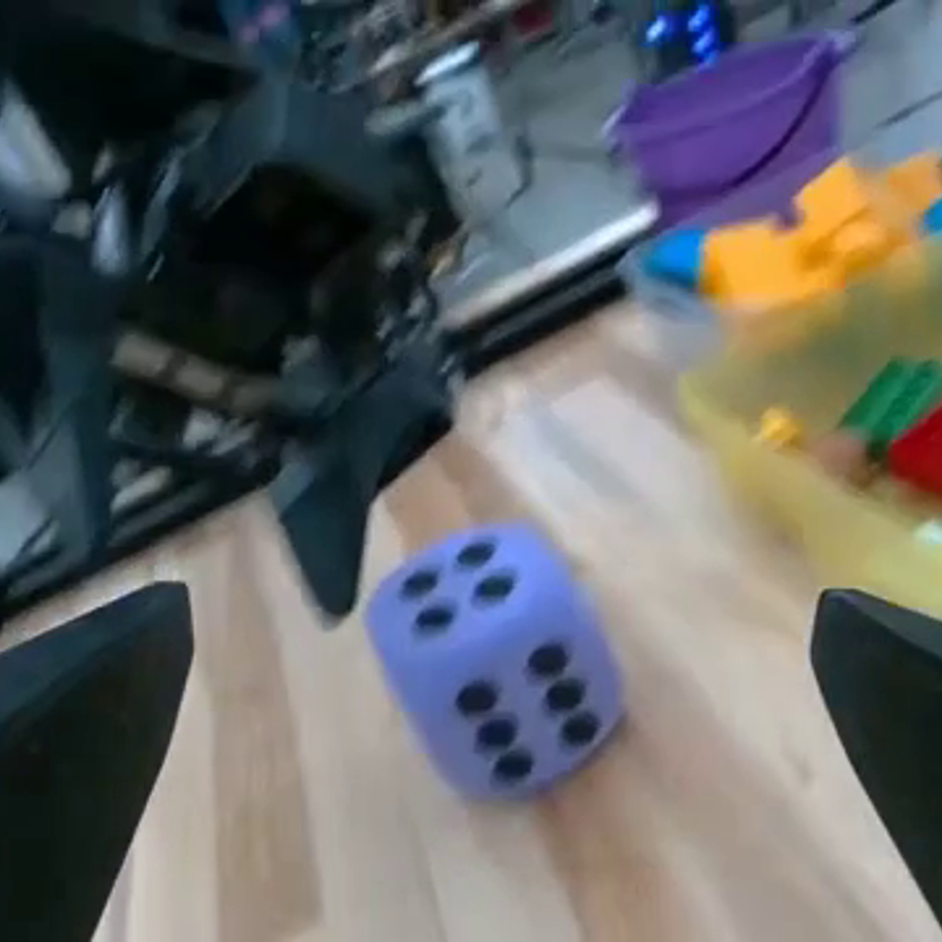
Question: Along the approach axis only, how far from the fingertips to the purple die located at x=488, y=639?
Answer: 16.6 cm

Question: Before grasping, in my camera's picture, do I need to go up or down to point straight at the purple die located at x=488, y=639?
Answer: Down

